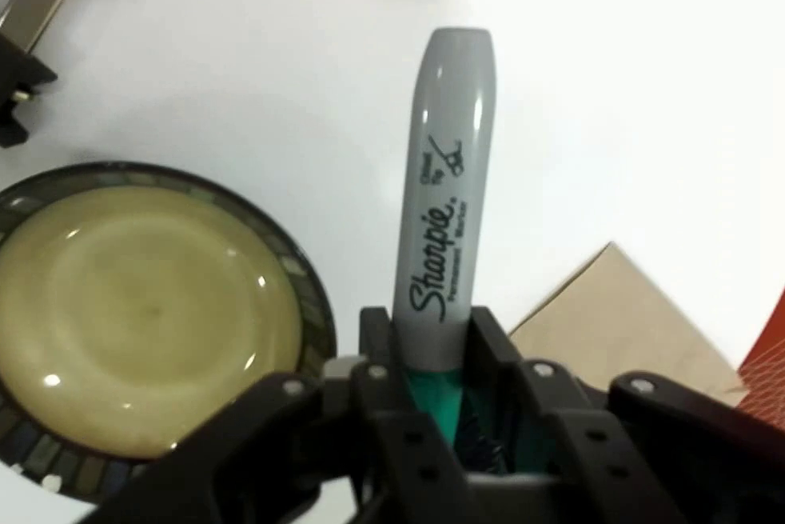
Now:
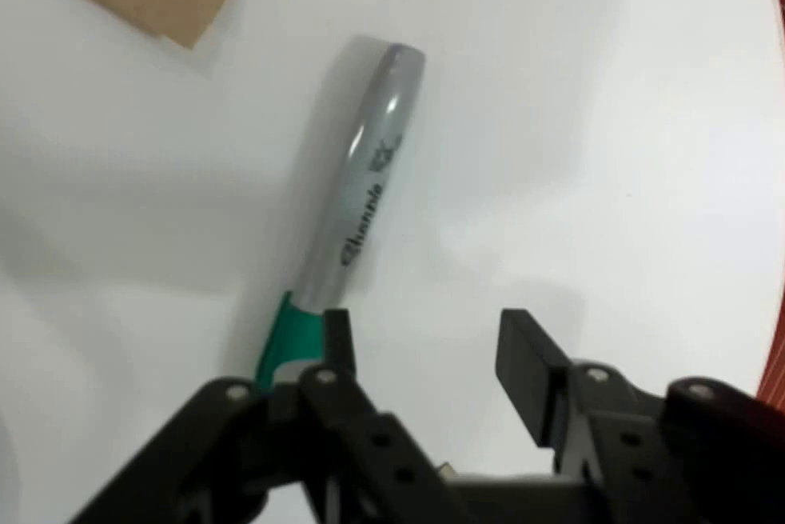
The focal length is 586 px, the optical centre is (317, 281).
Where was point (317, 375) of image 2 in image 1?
on the gripper
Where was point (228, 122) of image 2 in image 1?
[448, 24]
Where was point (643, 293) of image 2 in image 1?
[731, 82]
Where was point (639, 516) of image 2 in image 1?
on the gripper
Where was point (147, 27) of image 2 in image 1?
out of view
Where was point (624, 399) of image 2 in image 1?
on the gripper
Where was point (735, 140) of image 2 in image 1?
out of view
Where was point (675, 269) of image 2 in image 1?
[751, 60]
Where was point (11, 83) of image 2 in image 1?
[320, 29]
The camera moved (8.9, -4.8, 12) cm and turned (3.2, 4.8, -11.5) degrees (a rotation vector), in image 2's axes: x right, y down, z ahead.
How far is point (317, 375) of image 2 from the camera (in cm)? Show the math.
In image 1: it moves with the camera, so can't triangulate
Depth ≈ 12.5 cm
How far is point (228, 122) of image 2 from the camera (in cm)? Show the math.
In image 1: (448, 24)
Lens distortion: small
With the camera's turn undone = (448, 24) rotated by (-3.2, -4.8, 11.5) degrees = (439, 91)
Parallax in x = 439 - 228 = 211 px
Pixels from centre = 439 - 317 = 122 px
Depth = (focal length * move right - pixels from centre * move ahead) / parallax = (586 * 8.9 - 122 * 12) / 211 = (5215.4 - 1464) / 211 = 3751.4 / 211 = 17.8 cm
